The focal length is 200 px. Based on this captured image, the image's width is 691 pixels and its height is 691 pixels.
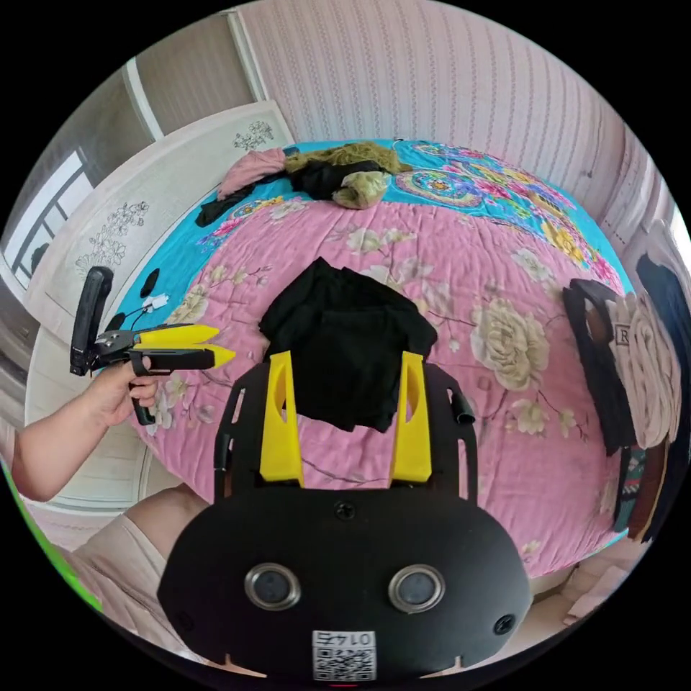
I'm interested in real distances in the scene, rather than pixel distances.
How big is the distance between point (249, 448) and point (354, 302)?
27.3 cm

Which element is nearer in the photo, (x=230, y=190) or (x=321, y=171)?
(x=321, y=171)

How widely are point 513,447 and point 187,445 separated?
50.7 cm

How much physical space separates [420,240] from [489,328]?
23.1 centimetres

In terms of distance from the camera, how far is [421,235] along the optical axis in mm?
379

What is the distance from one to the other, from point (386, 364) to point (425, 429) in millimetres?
198

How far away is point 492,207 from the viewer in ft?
1.383

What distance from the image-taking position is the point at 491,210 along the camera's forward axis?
0.416 m

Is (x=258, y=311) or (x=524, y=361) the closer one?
(x=524, y=361)

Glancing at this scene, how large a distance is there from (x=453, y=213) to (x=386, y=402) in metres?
0.512

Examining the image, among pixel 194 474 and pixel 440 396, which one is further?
pixel 194 474

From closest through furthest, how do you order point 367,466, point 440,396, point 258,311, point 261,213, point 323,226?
point 440,396 < point 367,466 < point 258,311 < point 323,226 < point 261,213

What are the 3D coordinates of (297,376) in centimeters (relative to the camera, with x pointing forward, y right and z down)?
(28.1, -6.3, 3.4)

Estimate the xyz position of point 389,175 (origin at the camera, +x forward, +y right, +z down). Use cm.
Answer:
(50.0, 15.5, -57.6)

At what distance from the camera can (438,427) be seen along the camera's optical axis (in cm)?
7.1

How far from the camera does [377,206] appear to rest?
1.480ft

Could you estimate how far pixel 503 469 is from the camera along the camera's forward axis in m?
0.195

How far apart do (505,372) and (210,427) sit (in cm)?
47.0

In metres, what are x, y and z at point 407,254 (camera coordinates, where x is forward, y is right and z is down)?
(0.363, 0.130, -0.195)

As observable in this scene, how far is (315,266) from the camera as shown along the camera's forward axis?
340mm

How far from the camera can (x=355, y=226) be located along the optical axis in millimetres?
416

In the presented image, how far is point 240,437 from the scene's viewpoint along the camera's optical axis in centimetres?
6.9

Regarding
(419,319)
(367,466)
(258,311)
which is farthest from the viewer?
(258,311)
